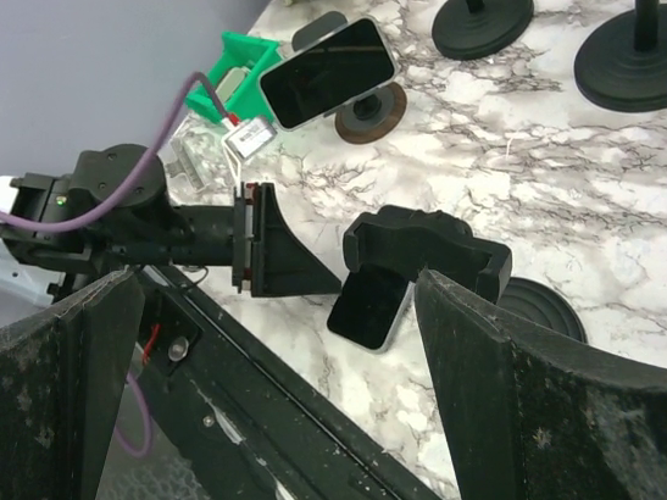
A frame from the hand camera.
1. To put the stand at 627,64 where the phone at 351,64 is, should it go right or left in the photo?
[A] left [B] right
A
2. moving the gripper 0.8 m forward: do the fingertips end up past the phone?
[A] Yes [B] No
A
